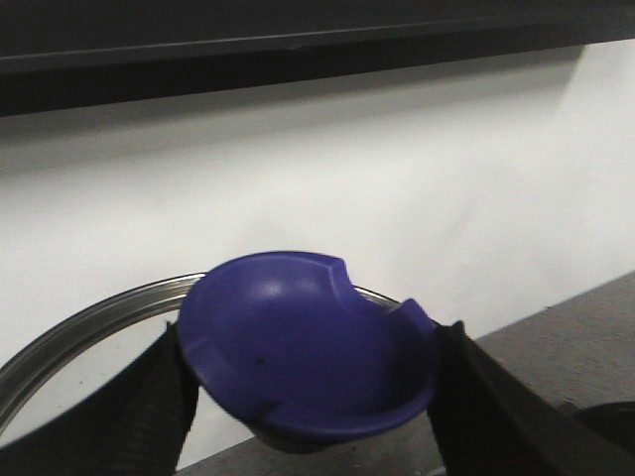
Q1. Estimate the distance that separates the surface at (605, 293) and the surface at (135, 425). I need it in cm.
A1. 61.7

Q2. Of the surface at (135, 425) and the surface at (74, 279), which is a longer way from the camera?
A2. surface at (74, 279)

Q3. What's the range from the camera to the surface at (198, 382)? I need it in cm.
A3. 9.6

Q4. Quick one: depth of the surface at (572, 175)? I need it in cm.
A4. 47.6

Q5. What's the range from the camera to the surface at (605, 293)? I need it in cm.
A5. 57.1

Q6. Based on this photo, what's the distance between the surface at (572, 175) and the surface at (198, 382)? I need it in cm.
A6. 47.1

